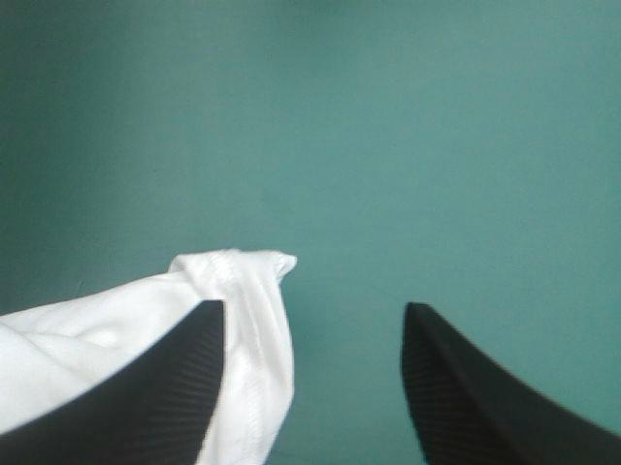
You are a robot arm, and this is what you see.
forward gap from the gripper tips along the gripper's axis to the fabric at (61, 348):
0.056 m.
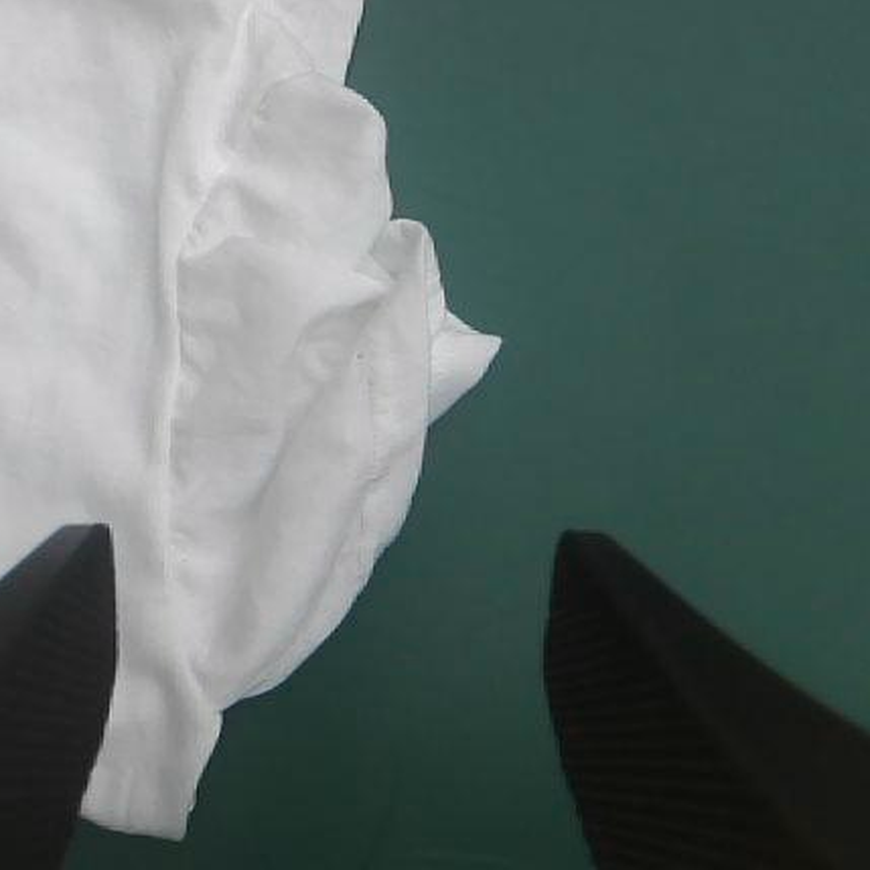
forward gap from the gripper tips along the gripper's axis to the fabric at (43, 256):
0.207 m.
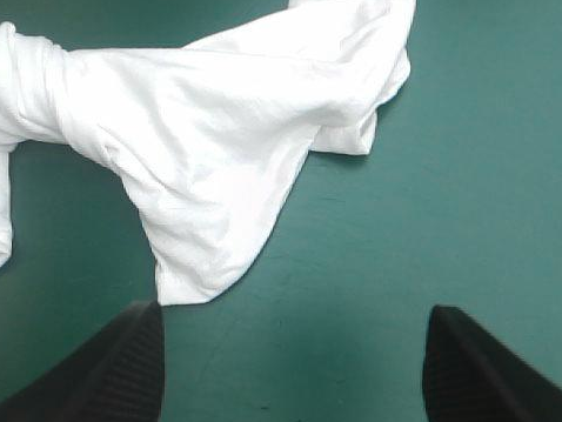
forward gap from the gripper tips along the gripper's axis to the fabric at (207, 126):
0.239 m.
